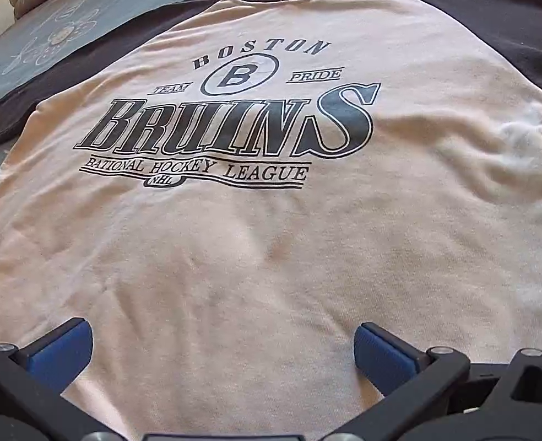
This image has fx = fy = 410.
Please report the distance between the lens and pixel [363, 116]. Report lengths in centimetres. Return JSON. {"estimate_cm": 22}
How far is pixel [326, 75] away from pixel [363, 116] in centimetres? Return JSON. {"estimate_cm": 6}
what is distance of pixel [326, 75] to the camera
Report lengths in centimetres. Return JSON. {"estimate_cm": 26}
Along the viewing direction, how far away is pixel [418, 242] in centimetres? Return JSON. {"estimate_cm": 17}
